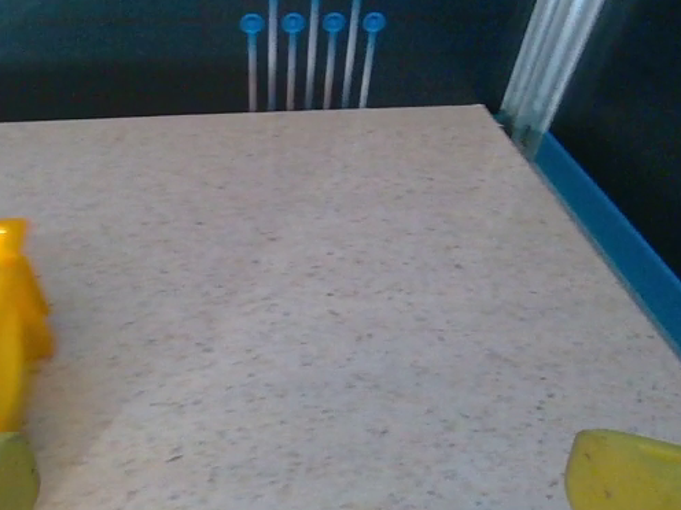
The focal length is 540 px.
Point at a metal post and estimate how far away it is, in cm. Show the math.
Pixel: (558, 23)
Edges: (530, 20), (586, 44)
Span in pixels = √((586 − 530)² + (44 − 20)²) = 61 px
Actual span ≈ 5.5 cm
Depth = focal length × actual span / span in pixels = 540 × 5.5 / 61 = 48.7 cm
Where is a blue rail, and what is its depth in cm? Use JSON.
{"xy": [633, 257], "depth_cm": 43.6}
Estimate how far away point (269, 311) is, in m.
0.351
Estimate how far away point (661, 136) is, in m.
0.413
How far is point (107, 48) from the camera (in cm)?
46.6
